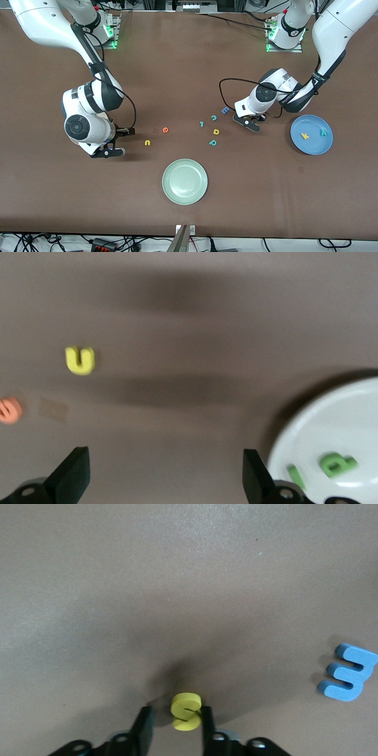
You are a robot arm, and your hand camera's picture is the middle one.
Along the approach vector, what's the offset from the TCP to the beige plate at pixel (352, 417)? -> 0.084 m
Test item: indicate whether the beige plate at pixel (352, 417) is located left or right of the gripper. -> right
